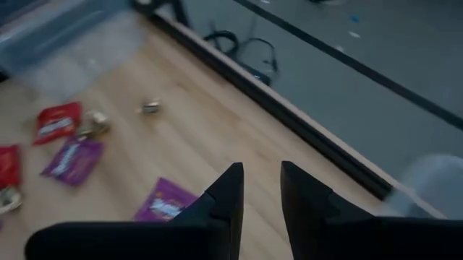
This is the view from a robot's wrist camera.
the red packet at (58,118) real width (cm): 7.8
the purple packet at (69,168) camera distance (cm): 37.5
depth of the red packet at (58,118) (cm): 41.9
